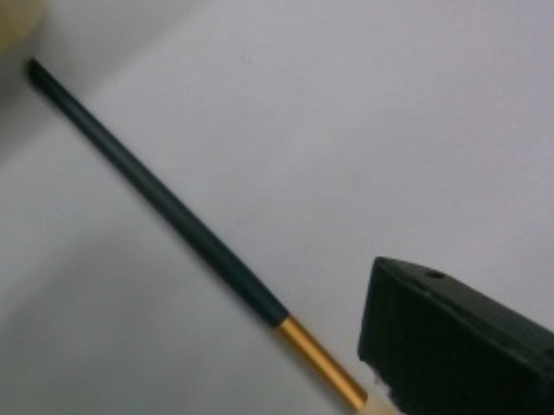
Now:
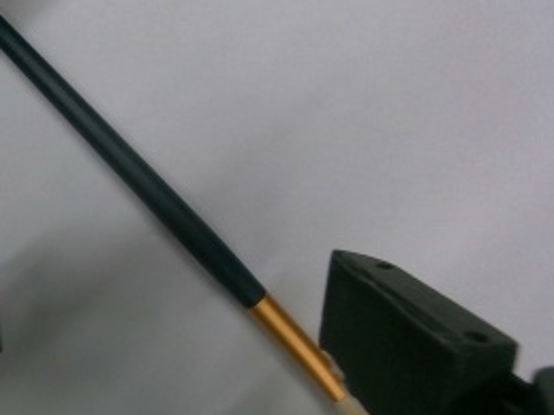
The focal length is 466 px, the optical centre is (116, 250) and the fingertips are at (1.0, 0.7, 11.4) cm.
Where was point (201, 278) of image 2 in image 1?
[226, 297]
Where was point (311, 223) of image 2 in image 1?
[338, 247]
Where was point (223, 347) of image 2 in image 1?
[244, 367]
